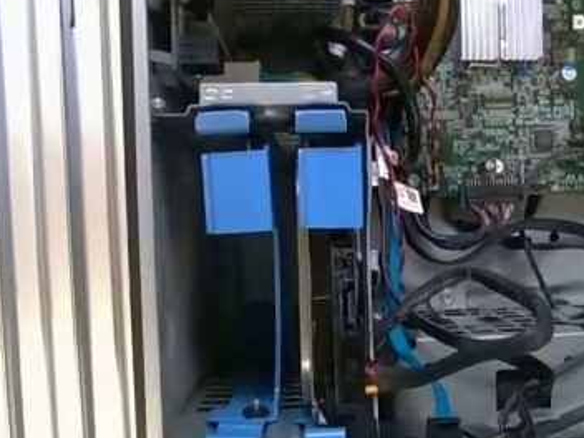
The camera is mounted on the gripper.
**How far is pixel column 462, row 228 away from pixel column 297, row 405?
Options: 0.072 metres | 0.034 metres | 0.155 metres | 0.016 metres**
0.155 metres

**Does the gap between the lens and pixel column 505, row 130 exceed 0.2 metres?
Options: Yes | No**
Yes

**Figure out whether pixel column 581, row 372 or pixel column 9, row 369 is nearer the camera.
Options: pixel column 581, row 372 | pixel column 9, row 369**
pixel column 581, row 372

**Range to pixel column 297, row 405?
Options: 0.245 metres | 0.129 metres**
0.245 metres

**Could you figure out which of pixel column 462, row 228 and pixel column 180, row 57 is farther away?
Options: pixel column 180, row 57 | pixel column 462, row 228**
pixel column 462, row 228

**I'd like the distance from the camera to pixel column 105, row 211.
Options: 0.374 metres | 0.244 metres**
0.374 metres

